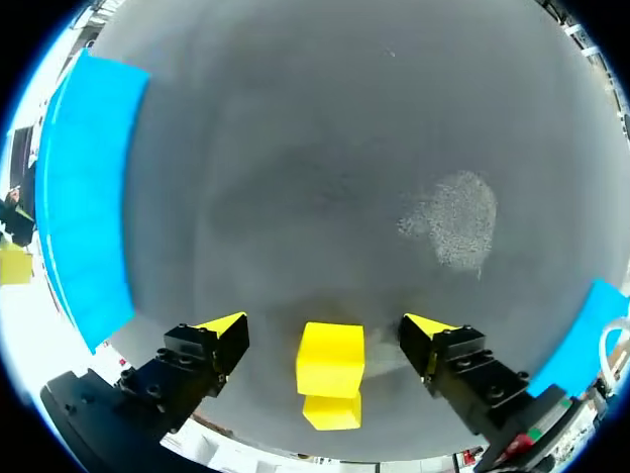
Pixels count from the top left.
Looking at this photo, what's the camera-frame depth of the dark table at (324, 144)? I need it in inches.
roughly 3.4 in
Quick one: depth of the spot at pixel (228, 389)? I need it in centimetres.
roughly 14.9 cm
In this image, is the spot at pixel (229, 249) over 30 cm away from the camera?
no
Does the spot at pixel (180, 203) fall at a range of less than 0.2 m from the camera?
yes
